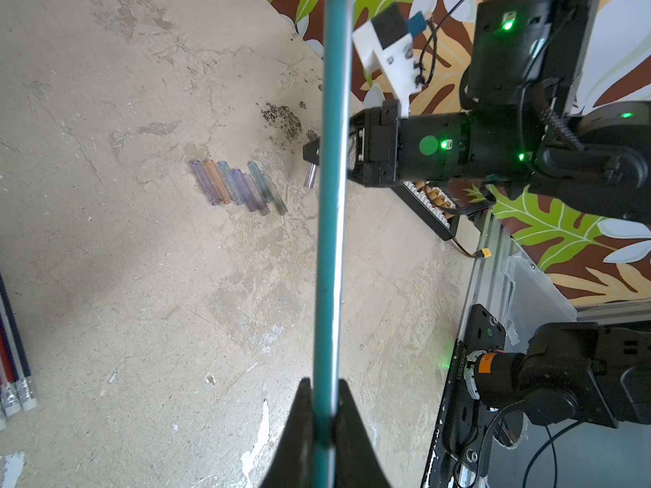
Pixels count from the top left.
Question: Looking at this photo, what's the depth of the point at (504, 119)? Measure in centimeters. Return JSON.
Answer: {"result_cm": 21.6}

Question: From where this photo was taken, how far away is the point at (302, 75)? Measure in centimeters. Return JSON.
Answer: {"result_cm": 41.1}

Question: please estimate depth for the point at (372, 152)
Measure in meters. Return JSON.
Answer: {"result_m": 0.234}

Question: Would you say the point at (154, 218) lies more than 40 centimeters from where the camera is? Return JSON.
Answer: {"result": false}

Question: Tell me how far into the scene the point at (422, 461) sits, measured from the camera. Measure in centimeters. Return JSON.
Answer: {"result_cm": 31.2}

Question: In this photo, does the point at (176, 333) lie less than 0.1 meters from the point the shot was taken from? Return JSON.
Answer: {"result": false}

